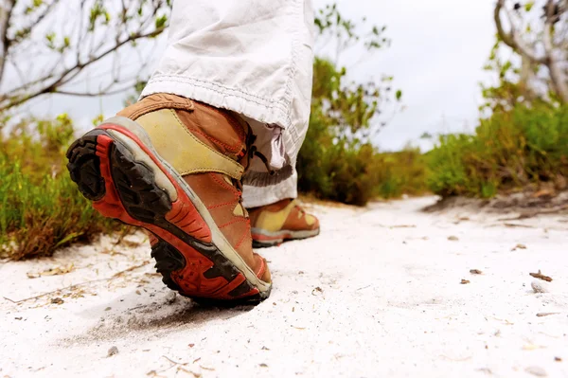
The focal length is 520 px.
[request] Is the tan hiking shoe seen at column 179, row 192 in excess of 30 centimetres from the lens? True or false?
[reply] true
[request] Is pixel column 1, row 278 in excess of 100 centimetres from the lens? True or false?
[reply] false
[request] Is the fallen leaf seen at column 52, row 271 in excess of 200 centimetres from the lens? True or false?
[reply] false
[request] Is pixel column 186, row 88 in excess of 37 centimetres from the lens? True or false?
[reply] true
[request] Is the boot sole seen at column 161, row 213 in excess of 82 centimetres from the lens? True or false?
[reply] false
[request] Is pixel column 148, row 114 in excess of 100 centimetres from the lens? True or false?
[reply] false
